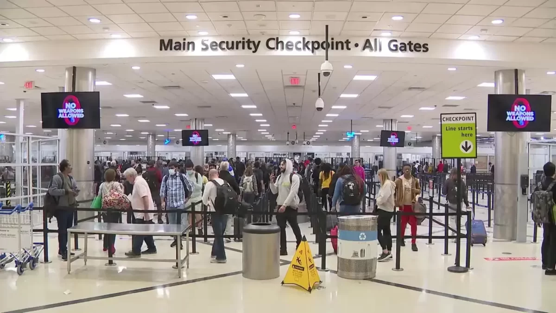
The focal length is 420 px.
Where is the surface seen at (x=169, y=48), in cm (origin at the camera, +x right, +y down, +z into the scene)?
(-237, -235, 924)

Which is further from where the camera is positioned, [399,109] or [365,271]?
[399,109]

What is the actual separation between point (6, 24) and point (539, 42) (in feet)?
36.5

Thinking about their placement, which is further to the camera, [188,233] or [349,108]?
[349,108]

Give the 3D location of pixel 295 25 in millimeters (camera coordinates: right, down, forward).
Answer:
(351, -2573, 8320)

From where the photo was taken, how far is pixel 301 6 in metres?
7.27

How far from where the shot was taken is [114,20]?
8.03m

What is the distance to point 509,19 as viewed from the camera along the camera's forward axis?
7.79 m

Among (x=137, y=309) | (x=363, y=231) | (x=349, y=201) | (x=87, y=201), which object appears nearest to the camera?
(x=137, y=309)

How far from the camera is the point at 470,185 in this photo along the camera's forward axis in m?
20.5

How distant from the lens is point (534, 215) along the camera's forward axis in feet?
22.3

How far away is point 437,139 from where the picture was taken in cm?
3519

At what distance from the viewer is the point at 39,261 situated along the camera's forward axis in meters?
7.09

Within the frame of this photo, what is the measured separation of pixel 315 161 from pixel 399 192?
571 cm

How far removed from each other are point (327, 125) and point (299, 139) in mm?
14420

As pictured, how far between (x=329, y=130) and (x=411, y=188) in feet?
75.2

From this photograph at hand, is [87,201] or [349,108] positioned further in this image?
[349,108]

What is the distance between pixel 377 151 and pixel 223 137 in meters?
14.8

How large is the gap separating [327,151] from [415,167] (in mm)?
13240

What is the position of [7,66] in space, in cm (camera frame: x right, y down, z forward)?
(-650, -217, 1016)

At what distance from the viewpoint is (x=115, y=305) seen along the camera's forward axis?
507 cm

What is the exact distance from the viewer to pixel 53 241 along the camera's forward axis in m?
8.89

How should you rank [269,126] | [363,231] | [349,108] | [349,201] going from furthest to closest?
[269,126] → [349,108] → [349,201] → [363,231]
